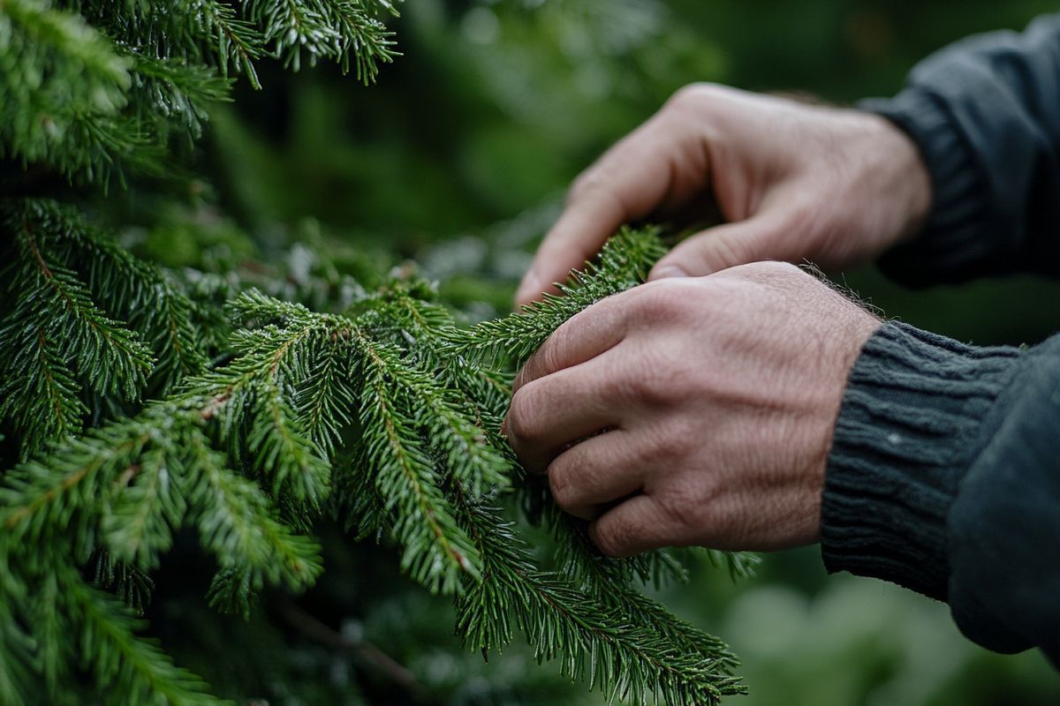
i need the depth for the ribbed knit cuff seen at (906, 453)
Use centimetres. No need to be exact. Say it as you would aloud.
thirty centimetres
